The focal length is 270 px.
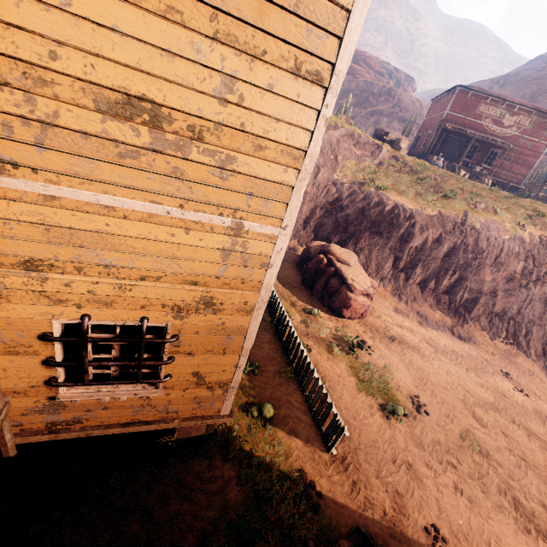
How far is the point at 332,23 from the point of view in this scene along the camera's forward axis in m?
2.65

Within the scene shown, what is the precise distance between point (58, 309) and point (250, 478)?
481 cm

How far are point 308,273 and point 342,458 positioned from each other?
802 centimetres

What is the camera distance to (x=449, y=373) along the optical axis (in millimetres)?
10688

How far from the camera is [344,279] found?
12047mm

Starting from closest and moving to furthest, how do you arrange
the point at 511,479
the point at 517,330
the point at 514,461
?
the point at 511,479 < the point at 514,461 < the point at 517,330

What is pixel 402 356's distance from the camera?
1073 centimetres

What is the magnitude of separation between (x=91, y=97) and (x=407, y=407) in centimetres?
1010

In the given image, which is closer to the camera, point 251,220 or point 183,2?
point 183,2

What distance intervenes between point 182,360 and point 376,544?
4.83 metres

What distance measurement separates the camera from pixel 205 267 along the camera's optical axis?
3.67 meters

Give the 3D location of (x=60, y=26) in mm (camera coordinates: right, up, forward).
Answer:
(-1699, 1972, 2180)

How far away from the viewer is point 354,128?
23172 mm

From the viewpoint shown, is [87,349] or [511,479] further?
[511,479]

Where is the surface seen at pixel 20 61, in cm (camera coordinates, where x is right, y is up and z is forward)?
(-206, 173, 222)

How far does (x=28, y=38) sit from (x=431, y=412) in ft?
37.0

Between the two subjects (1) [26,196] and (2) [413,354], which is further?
(2) [413,354]

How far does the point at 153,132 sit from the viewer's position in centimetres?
272

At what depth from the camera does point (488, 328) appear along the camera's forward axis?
47.0ft

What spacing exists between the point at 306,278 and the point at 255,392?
23.0 feet

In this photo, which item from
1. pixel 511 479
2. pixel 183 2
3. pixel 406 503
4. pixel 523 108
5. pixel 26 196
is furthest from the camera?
pixel 523 108

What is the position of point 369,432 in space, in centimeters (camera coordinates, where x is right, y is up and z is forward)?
(258, -425, 734)

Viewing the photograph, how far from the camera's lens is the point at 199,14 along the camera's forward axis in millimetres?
2367
